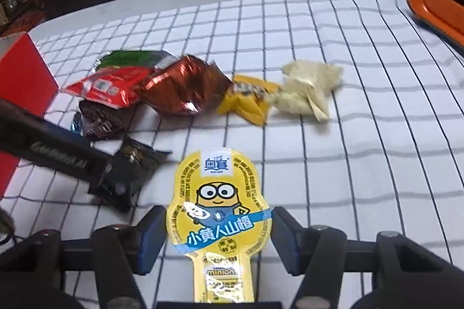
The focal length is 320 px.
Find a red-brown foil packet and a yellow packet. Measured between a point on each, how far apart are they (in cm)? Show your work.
Red-brown foil packet: pixel (191, 86), depth ≈ 31.1 cm
Yellow packet: pixel (247, 96), depth ≈ 31.9 cm
Offset across the image ≈ 5.5 cm
Depth offset = 31.9 - 31.1 = 0.8 cm
Total distance = √(offset across the image² + depth offset²) = √(5.5² + 0.8²) = 5.6 cm
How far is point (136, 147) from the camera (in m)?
0.296
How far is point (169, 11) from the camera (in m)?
0.552
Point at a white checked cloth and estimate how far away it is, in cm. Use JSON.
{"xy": [424, 149], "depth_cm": 26.2}
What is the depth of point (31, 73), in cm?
38.3
